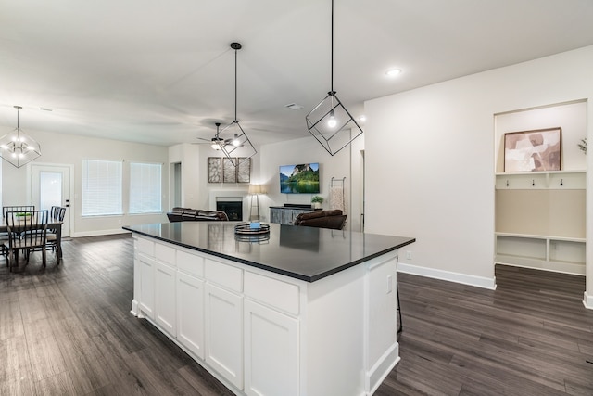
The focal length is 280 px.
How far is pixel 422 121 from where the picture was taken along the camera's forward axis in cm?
409

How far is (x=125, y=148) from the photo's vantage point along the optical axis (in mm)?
8461

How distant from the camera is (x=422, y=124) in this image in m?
4.09

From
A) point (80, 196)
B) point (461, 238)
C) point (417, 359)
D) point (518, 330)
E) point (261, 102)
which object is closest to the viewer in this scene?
point (417, 359)

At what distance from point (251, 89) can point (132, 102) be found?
2174 mm

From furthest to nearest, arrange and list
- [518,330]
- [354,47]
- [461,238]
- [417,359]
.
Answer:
[461,238], [354,47], [518,330], [417,359]

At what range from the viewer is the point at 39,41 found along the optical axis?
2.85 meters

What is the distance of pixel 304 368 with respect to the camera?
1.35 metres

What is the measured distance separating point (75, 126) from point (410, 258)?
25.1ft

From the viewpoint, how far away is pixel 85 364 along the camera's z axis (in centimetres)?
206

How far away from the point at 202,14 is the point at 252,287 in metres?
2.34

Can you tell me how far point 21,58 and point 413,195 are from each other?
5238 mm

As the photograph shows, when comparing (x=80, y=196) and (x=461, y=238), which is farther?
(x=80, y=196)

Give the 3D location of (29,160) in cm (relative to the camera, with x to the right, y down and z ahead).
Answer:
(-656, -91, 688)

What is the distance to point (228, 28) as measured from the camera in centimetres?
265

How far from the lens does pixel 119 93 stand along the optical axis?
4332 millimetres

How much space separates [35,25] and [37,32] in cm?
15

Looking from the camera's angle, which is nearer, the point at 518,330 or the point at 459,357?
the point at 459,357

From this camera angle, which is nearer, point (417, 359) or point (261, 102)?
point (417, 359)

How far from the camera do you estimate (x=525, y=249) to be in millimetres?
4684

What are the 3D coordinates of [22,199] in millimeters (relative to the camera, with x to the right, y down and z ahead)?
(-6635, 45, 6793)

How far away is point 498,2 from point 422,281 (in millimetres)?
3197

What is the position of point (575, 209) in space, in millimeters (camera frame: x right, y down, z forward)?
(4201, 167, 4215)
